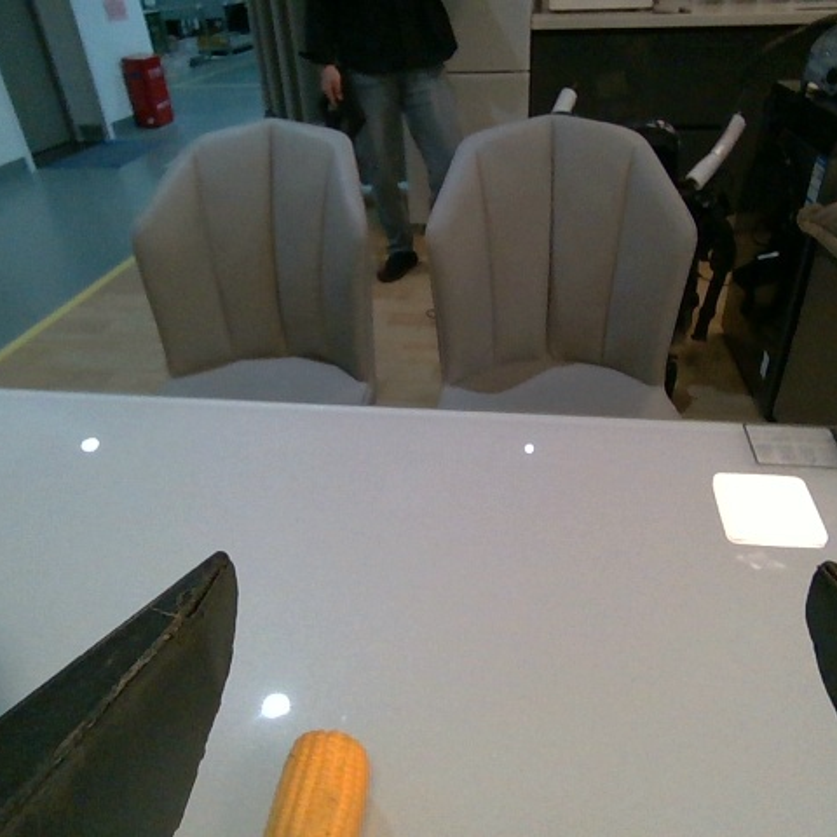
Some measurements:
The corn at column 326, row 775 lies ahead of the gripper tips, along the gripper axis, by 15.5 cm.
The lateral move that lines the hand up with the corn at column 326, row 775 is 8.3 cm to the left.
